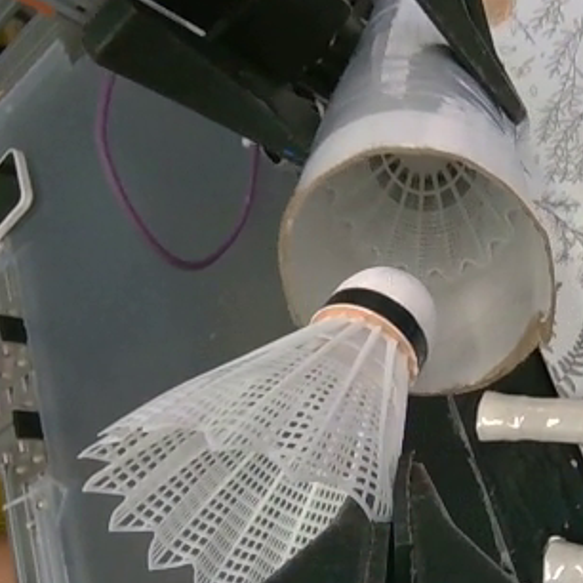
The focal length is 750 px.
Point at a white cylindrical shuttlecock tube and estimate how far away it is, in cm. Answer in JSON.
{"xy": [416, 180], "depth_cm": 19.9}
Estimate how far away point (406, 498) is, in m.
0.119
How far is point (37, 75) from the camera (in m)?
0.816
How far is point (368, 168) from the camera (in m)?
0.190
